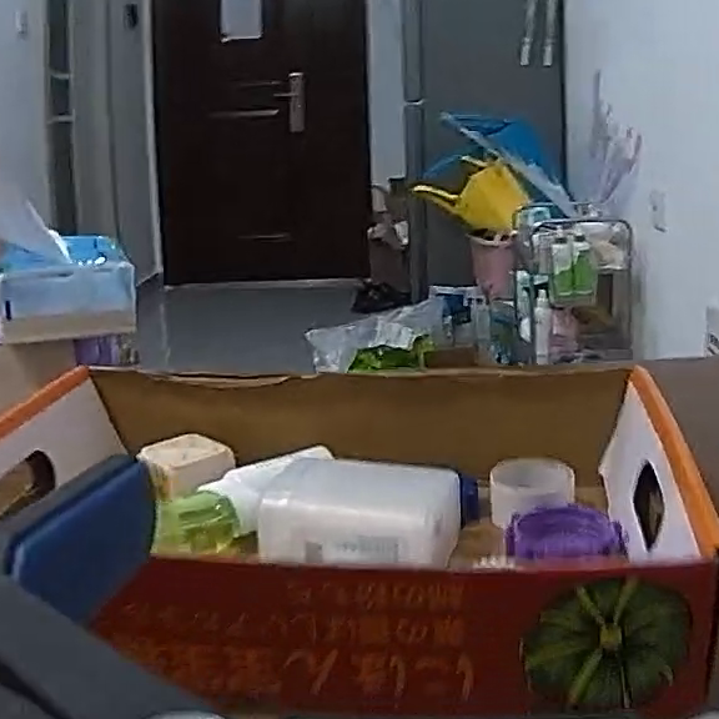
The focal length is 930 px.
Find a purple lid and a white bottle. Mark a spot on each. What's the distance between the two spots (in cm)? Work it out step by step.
Purple lid: at (566, 529), depth ≈ 41.9 cm
White bottle: at (360, 512), depth ≈ 40.4 cm
Gap across the image ≈ 9.5 cm
Depth gap = 41.9 − 40.4 = 1.5 cm
Total distance = √(gap across the image² + depth gap²) = √(9.5² + 1.5²) = 9.6 cm
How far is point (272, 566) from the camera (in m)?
0.291
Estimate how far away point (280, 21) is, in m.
4.790
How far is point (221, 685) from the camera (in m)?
0.302
